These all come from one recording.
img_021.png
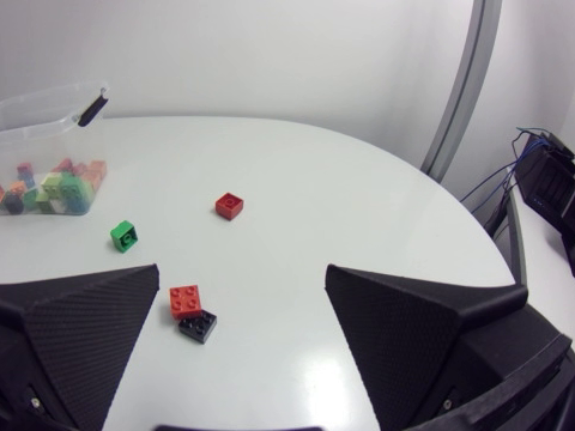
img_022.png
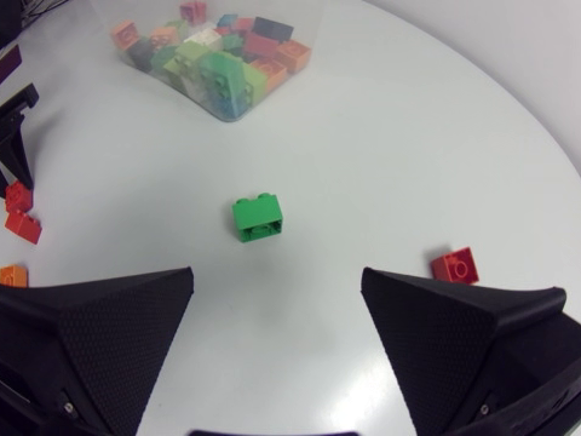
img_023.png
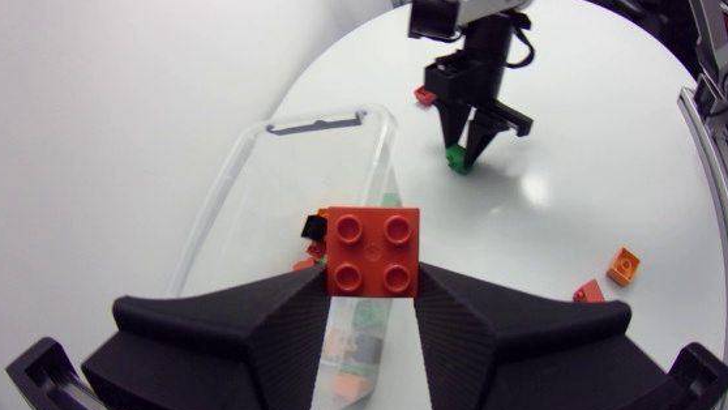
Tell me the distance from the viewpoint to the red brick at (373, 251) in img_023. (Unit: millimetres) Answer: The distance from the camera to the red brick at (373, 251) in img_023 is 101 millimeters.
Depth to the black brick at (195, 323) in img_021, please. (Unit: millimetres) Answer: The distance between the camera and the black brick at (195, 323) in img_021 comes out to 263 millimeters.
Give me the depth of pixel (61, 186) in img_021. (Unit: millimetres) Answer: The z-distance from the camera to pixel (61, 186) in img_021 is 302 millimeters.
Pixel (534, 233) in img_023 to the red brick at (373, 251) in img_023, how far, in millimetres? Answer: The straight-line distance between pixel (534, 233) in img_023 and the red brick at (373, 251) in img_023 is 291 millimeters.
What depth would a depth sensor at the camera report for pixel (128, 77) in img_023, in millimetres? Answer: The distance between the lens and pixel (128, 77) in img_023 is 346 millimeters.
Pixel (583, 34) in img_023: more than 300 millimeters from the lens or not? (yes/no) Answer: Yes
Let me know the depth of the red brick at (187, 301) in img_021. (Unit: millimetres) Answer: Looking through the camera, the red brick at (187, 301) in img_021 is about 259 millimeters away.
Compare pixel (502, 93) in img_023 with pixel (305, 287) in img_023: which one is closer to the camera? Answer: In the comparison between pixel (502, 93) in img_023 and pixel (305, 287) in img_023, the closer to the camera is pixel (305, 287) in img_023.
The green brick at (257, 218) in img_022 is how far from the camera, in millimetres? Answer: The green brick at (257, 218) in img_022 has a depth from the camera of 183 millimeters.
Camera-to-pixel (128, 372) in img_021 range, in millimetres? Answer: The camera is separated from pixel (128, 372) in img_021 by 217 millimeters.
